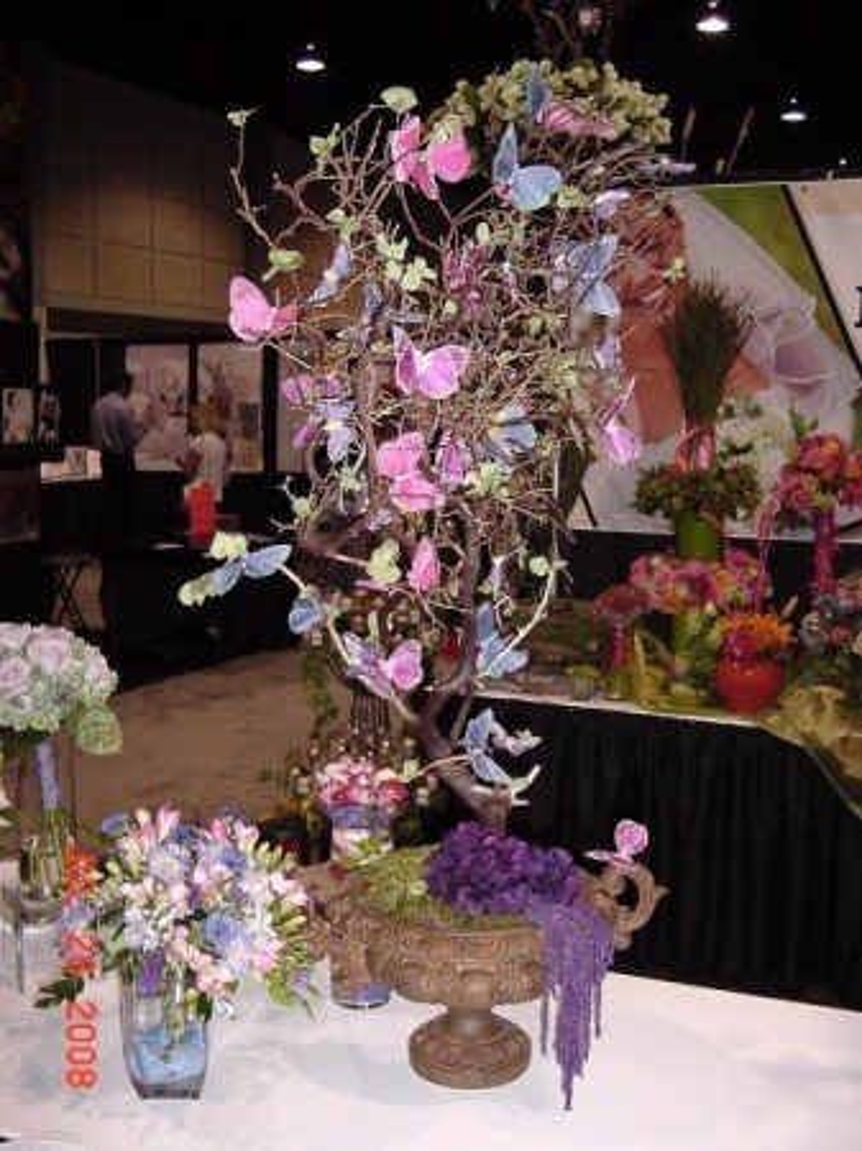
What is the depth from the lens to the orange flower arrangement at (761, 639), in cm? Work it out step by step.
Opposite edges: (720, 636), (795, 636)
Real span across the view ≈ 17.0 cm
Span in pixels = 795 - 720 = 75 px
Focal length ≈ 1440 px
Distance from the camera = focal length * real span / span in pixels = 1440 * 17.0 / 75 = 326.4 cm
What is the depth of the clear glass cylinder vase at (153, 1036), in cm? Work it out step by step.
Opposite edges: (159, 994), (159, 1098)
Real span across the view ≈ 10.7 cm
Span in pixels = 1098 - 994 = 104 px
Distance from the camera = focal length * real span / span in pixels = 1440 * 10.7 / 104 = 148.2 cm
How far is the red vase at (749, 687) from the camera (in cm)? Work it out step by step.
Opposite edges: (715, 685), (783, 685)
Real span across the view ≈ 15.6 cm
Span in pixels = 783 - 715 = 68 px
Distance from the camera = focal length * real span / span in pixels = 1440 * 15.6 / 68 = 330.4 cm
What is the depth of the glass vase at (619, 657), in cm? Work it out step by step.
Opposite edges: (619, 624), (616, 699)
Real span across the view ≈ 18.3 cm
Span in pixels = sqrt((619 - 616)^2 + (699 - 624)^2) = 75 px
Distance from the camera = focal length * real span / span in pixels = 1440 * 18.3 / 75 = 351.4 cm
